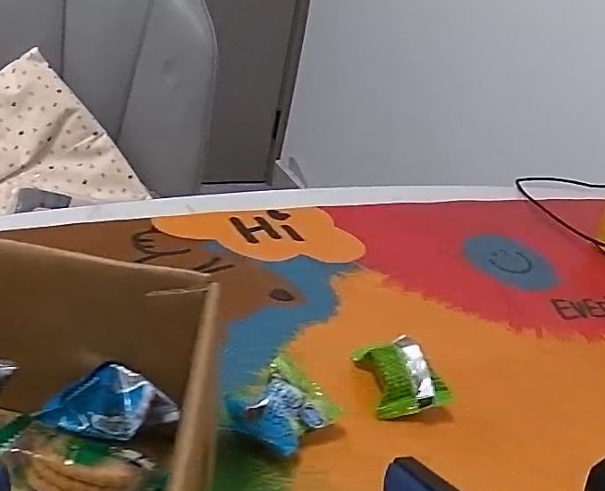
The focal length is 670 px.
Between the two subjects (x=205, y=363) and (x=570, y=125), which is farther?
(x=570, y=125)

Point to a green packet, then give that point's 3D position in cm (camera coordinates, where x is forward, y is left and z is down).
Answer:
[403, 378], at (37.1, -5.8, 7.4)

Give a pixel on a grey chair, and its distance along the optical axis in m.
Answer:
[63, 70], 0.995 m

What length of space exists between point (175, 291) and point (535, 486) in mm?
234

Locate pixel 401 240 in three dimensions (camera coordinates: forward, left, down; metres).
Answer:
(0.572, -0.086, -0.005)

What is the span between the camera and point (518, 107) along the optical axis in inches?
51.76

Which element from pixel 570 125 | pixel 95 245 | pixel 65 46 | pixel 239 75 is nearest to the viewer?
pixel 95 245

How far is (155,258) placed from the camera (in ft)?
1.528

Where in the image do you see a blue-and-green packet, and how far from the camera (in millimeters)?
(278,413), 322 millimeters

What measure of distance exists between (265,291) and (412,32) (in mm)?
1318

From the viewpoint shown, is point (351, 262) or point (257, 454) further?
point (351, 262)

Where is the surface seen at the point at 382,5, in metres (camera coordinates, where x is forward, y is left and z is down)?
(1.703, -0.227, -0.643)

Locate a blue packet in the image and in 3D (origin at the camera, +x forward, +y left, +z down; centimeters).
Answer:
(108,404), at (26.4, 8.0, 6.6)

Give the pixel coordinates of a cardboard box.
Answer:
(184,427)

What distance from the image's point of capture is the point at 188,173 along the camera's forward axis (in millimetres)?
1016

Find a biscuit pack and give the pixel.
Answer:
(86,480)

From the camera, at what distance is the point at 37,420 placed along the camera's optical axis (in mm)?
262

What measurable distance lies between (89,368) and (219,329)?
7.0 centimetres

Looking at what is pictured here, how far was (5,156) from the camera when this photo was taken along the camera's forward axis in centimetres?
89.7

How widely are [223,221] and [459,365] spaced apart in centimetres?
21.9

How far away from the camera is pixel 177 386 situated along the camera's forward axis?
0.290m

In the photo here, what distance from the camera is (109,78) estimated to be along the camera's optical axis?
1011 millimetres

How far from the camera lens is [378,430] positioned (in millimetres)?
363
